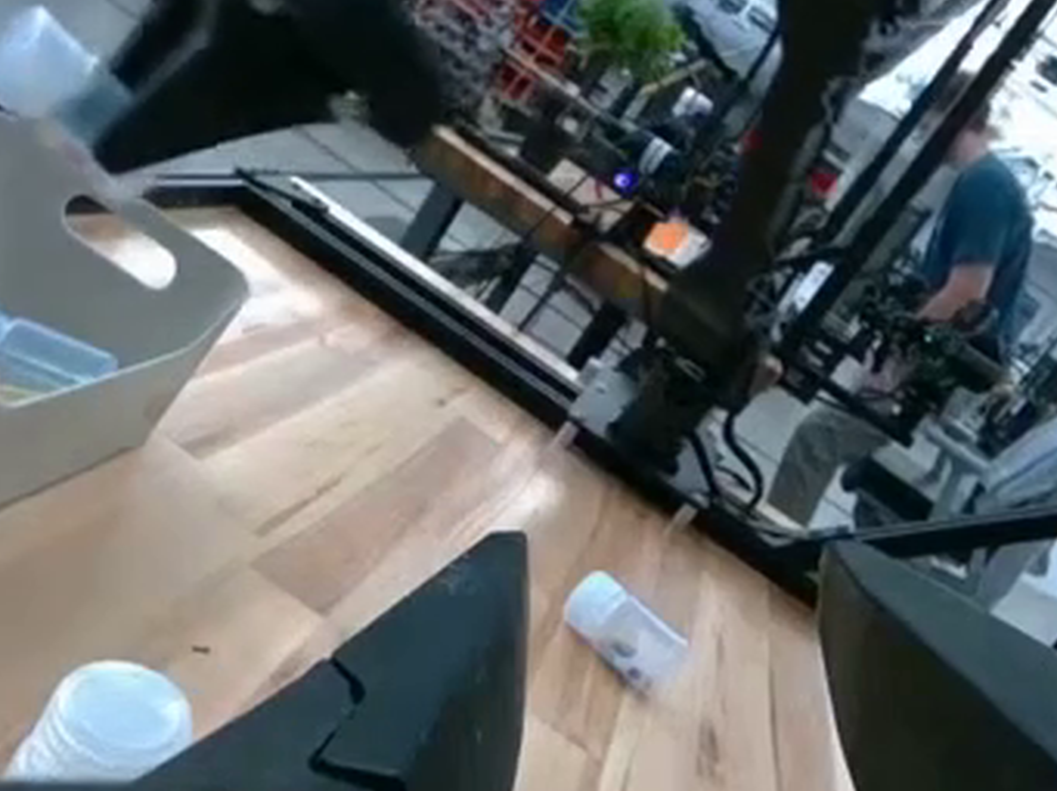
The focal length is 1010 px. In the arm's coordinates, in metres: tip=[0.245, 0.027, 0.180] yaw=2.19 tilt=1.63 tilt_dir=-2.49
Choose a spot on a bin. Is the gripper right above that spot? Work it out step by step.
Bin: at (17, 342)
Spot straight below the gripper: below the picture
Offset right in the picture ≈ -0.187 m
Offset up in the picture ≈ 0.291 m
Picture right, in the arm's axes = (cos(yaw), sin(yaw)) = (cos(2.19), sin(2.19)) = (-0.580, 0.814)
Picture up, in the arm's axes = (-sin(yaw), cos(yaw)) = (-0.814, -0.580)
Move = offset right * picture right + offset up * picture up = -0.187 * (-0.580, 0.814) + 0.291 * (-0.814, -0.580) = (-0.128, -0.321) m
Goal = tip + move = (0.245, 0.027) + (-0.128, -0.321) = (0.117, -0.294) m
Length of the move = sqrt((-0.128)^2 + (-0.321)^2) = 0.346 m
Lined up (within 0.02 m)? 0.346 >= 0.02, so no
